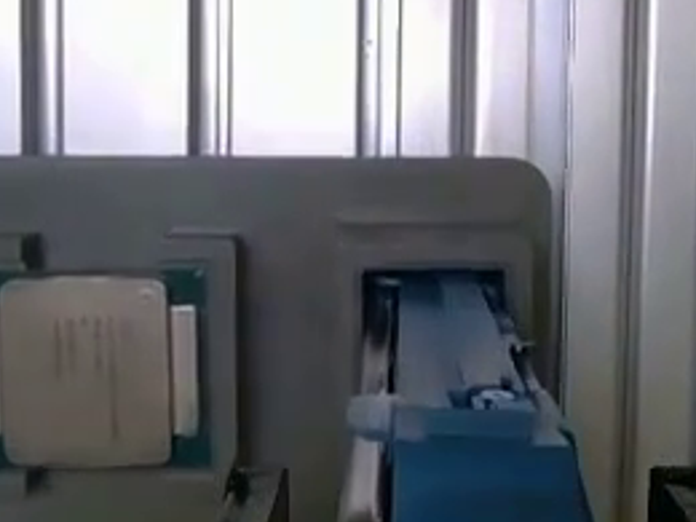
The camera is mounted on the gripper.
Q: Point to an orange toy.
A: Not visible
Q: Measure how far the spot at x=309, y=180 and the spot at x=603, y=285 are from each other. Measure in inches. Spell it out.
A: Three inches
